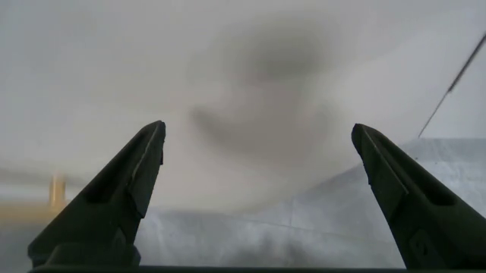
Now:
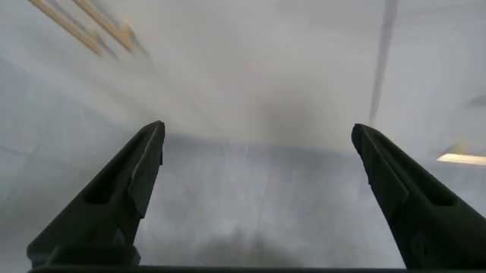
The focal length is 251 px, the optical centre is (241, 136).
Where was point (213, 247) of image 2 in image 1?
[243, 258]
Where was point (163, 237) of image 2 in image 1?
[185, 250]
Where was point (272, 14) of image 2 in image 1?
out of view
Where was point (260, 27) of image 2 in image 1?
out of view
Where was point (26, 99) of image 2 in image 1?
out of view
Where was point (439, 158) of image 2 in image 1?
out of view
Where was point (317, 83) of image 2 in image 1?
[392, 46]
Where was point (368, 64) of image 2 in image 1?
out of view
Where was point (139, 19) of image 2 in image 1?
out of view
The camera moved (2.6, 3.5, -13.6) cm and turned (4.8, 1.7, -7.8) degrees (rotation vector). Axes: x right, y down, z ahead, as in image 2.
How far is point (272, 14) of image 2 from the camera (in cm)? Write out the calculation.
Match in image 1: out of view, so can't triangulate
Depth by eye ≈ 28.3 cm
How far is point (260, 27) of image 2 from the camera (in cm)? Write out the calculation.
Match in image 1: out of view, so can't triangulate
Depth by eye ≈ 30.5 cm
